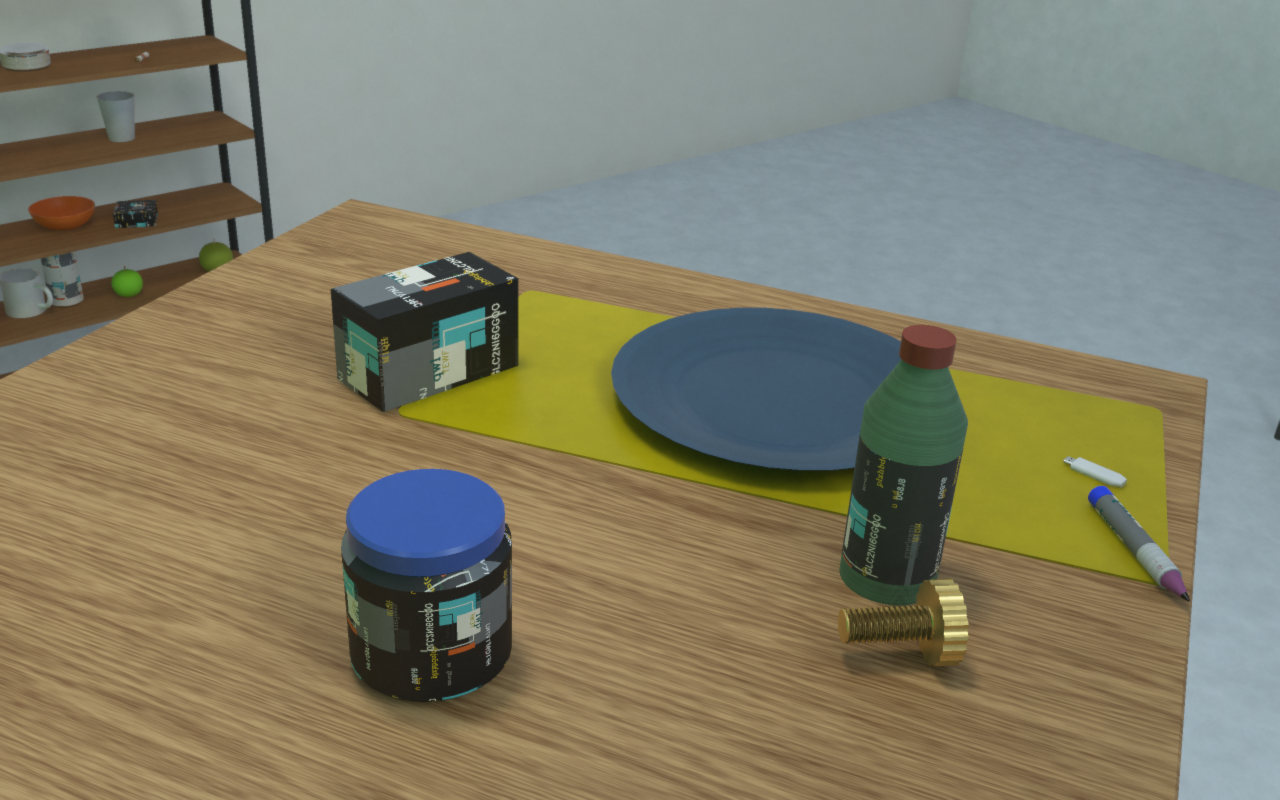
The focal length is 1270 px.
<question>From where the camera stands, is the box @ (425, 329) or the jar @ (428, 584) closer?</question>
<answer>The jar</answer>
<question>The plug @ (1096, 471) is how far from the camera? Answer in millimetres. Roughly is fine. Say it as you would aloud.</question>
<answer>Eight hundred ninety-three millimetres</answer>
<question>If I'm looking through this camera, how far away is the plate @ (757, 384)? Answer in millimetres. Roughly is fine. Say it as you would aloud.</question>
<answer>Nine hundred eighty-seven millimetres</answer>
<question>Looking at this photo, what's the depth of the spot at pixel (1198, 389)? Answer in millimetres. Roughly is fine. Say it as you would aloud.</question>
<answer>One thousand twenty-eight millimetres</answer>
